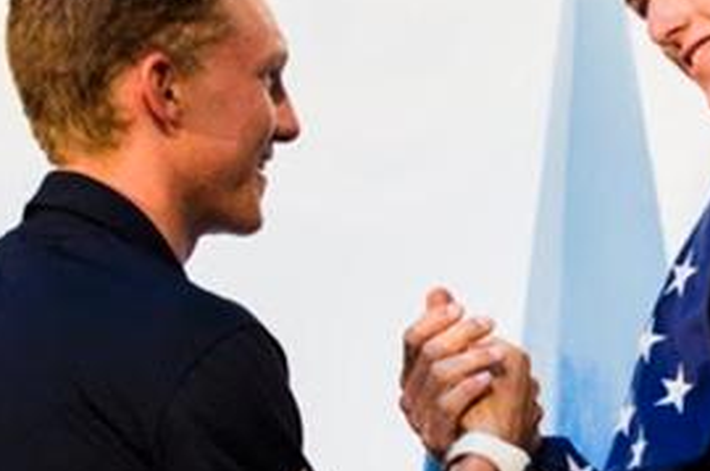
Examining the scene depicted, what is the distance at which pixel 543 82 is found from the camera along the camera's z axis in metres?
3.44

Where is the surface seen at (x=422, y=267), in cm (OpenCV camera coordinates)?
(9, 4, 351)

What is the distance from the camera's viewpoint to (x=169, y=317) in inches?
70.1

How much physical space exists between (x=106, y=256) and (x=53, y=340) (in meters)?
0.09

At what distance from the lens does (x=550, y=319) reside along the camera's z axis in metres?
3.37

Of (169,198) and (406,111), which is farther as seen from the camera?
(406,111)

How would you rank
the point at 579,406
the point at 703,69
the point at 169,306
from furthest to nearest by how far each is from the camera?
the point at 579,406 > the point at 703,69 > the point at 169,306

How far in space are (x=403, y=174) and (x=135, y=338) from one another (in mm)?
1797

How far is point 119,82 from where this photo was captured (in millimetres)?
1953

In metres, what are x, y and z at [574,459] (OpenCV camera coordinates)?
(0.20, 0.20, 2.32)

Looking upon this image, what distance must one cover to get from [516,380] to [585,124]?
127cm

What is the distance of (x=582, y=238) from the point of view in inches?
132

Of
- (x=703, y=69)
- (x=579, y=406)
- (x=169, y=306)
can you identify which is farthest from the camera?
(x=579, y=406)

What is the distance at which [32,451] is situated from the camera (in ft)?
5.83

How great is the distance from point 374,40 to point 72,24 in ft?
5.56

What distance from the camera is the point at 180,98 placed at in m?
1.98

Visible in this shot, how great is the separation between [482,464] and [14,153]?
6.53 ft

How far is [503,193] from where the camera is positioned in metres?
3.45

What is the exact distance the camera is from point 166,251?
76.0 inches

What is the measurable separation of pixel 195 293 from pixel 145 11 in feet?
0.83

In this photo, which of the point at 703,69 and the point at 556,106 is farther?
the point at 556,106

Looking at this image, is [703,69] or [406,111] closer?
[703,69]

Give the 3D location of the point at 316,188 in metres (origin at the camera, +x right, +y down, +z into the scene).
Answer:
(-0.05, -0.07, 3.62)
